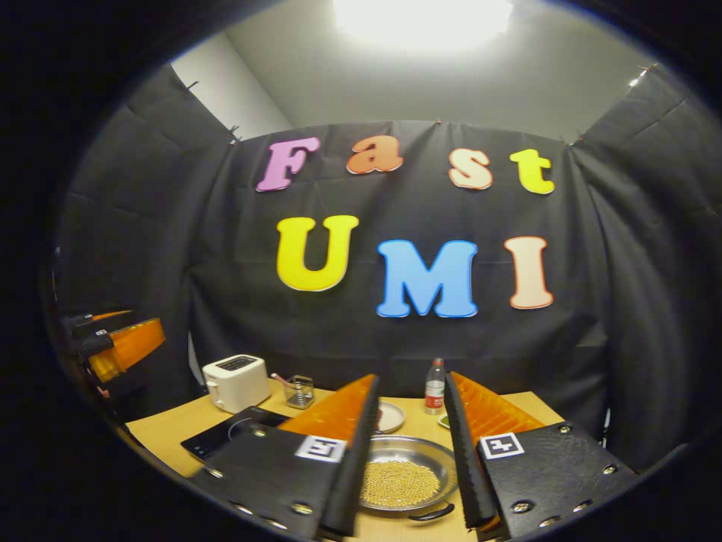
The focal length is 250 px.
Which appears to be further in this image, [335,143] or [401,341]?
[335,143]

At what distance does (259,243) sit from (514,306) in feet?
3.27

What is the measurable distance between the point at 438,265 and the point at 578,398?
32.83 inches

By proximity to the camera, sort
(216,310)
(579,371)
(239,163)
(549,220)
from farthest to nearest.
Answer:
(239,163), (216,310), (549,220), (579,371)

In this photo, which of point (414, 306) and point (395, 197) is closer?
point (414, 306)

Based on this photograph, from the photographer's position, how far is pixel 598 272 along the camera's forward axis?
22.69 inches

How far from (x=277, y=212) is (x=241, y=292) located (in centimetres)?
38.6

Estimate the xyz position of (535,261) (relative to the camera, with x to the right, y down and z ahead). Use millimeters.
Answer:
(631, -44, 717)

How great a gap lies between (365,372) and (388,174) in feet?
2.88

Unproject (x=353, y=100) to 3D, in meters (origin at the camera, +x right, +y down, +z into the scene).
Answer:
(-0.190, -1.968, 1.893)

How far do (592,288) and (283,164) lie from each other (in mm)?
1438

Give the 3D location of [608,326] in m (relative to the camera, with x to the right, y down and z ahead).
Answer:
(0.871, 0.228, 0.494)

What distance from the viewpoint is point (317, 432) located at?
0.262 feet

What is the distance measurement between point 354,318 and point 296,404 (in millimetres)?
398

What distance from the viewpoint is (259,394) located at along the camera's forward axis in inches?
25.08

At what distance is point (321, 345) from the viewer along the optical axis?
0.83m

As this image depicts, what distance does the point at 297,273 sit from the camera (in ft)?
2.84

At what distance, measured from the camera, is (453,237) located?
82.3cm

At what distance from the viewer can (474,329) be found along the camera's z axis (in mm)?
736

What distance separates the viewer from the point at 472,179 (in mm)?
859

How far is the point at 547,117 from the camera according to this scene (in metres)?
1.37

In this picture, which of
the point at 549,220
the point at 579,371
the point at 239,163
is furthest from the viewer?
the point at 239,163
